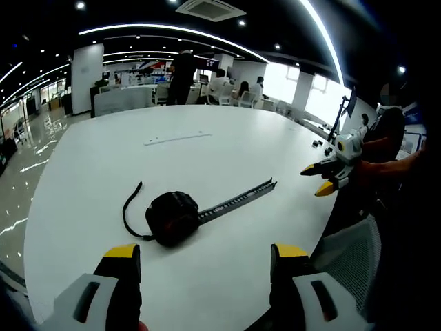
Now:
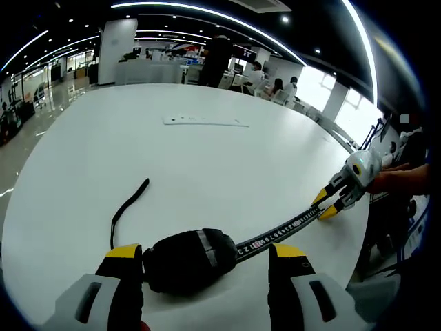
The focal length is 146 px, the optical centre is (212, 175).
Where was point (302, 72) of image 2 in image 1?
[266, 69]
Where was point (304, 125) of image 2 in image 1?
[268, 121]
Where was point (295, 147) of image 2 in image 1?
[255, 141]
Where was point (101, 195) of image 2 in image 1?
[111, 198]
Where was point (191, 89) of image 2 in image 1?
[164, 110]
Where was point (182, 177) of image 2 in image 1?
[165, 178]
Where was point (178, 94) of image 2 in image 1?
[152, 117]
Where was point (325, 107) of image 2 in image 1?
[294, 99]
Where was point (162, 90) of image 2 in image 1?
[138, 115]
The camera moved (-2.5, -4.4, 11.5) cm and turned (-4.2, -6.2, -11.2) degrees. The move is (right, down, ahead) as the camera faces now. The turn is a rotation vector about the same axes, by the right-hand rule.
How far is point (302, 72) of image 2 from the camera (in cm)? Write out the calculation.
In image 1: (266, 69)
Lens distortion: too large to triangulate
Estimated depth: about 404.8 cm
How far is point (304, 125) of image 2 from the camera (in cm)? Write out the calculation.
In image 1: (268, 121)
Lens distortion: too large to triangulate
Estimated depth: about 91.4 cm
